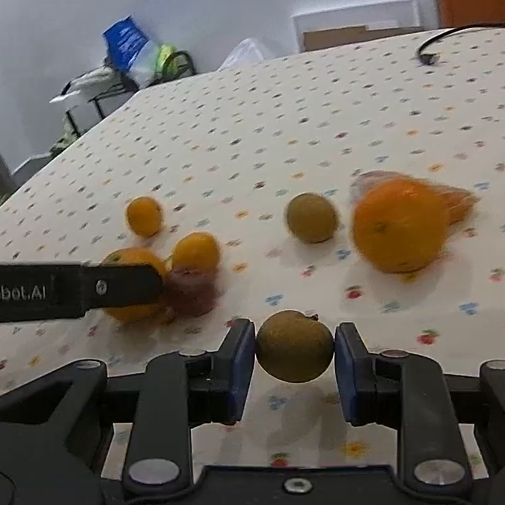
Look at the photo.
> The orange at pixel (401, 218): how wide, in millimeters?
Best guess: 42 mm.
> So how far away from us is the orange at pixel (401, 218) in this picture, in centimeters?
Estimated at 19.9 cm.
